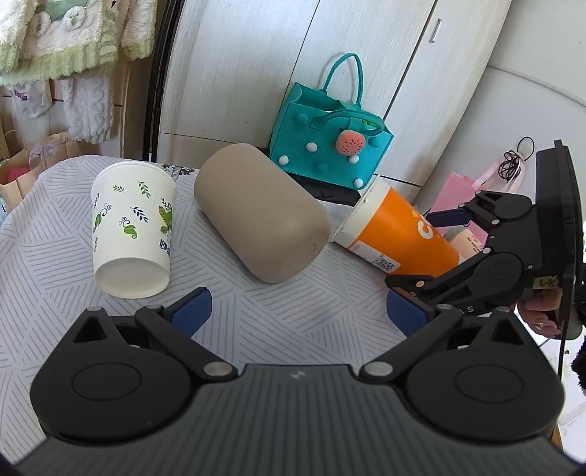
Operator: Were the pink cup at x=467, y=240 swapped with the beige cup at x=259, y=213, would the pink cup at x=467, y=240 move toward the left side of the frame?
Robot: Yes
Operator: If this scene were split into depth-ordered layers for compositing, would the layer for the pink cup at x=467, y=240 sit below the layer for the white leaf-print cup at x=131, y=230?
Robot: Yes
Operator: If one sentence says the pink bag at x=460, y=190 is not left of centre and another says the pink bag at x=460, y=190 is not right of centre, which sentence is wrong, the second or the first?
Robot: The second
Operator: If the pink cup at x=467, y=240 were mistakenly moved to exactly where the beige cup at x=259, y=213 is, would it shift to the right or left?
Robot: Left
